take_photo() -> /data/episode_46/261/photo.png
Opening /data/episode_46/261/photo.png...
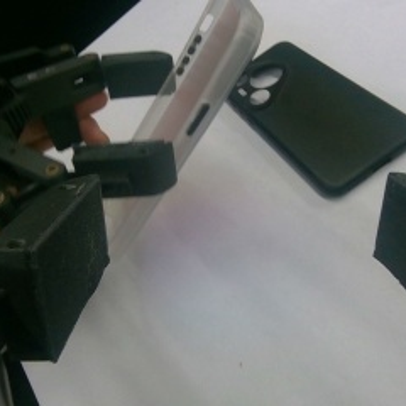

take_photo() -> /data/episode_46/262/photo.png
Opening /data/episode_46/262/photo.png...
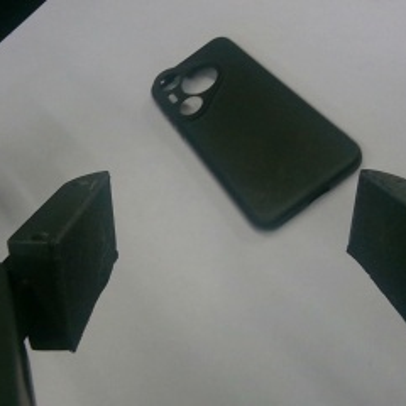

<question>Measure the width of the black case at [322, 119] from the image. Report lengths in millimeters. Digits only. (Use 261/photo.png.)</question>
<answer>78</answer>
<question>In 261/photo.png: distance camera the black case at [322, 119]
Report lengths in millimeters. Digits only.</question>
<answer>267</answer>
